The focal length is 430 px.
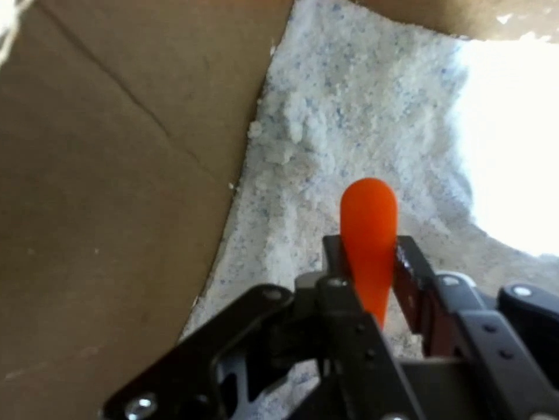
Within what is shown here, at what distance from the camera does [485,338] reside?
0.304 feet

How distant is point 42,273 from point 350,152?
134 millimetres

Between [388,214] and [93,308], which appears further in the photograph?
[388,214]

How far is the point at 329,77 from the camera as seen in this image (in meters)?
0.187

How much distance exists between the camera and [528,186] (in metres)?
0.173

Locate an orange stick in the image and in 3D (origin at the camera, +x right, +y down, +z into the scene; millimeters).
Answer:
[369,213], at (33, 1, 154)

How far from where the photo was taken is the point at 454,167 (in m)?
0.186

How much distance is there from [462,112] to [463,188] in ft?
0.108

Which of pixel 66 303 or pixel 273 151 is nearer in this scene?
pixel 66 303

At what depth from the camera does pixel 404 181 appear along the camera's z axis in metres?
0.194

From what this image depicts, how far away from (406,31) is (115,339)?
164 mm

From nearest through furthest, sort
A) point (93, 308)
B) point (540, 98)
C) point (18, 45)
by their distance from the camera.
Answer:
1. point (18, 45)
2. point (93, 308)
3. point (540, 98)

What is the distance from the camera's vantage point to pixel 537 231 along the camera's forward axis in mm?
173

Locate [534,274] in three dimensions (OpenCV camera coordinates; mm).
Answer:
(107, 27, 175)

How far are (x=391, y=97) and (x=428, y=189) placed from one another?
4.5 centimetres

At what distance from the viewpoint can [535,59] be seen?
16.5 centimetres

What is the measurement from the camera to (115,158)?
108 millimetres

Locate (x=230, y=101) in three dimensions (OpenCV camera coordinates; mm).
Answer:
(-18, -40, 160)
